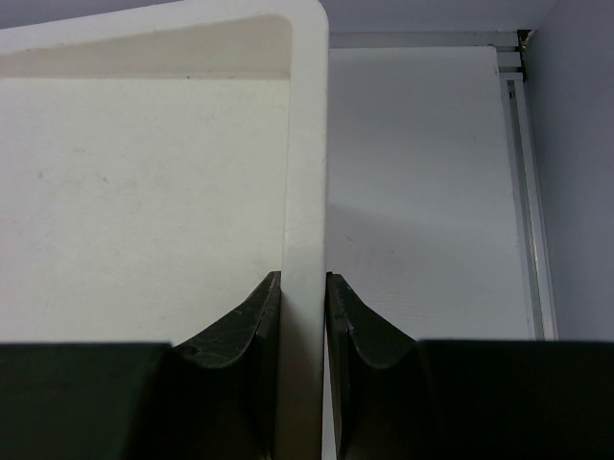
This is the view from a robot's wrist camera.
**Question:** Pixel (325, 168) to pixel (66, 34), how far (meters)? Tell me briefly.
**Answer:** The real-world distance between pixel (325, 168) and pixel (66, 34) is approximately 0.14 m.

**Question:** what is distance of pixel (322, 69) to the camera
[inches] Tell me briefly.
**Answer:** From the lens, pixel (322, 69) is about 5 in away.

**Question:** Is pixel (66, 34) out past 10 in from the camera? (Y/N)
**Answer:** N

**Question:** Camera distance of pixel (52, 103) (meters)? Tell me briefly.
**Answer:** Along the camera's viewing axis, pixel (52, 103) is 0.18 m out.

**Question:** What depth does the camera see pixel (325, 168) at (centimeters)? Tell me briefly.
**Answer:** Along the camera's viewing axis, pixel (325, 168) is 13 cm out.

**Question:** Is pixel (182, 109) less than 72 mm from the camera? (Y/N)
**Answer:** N

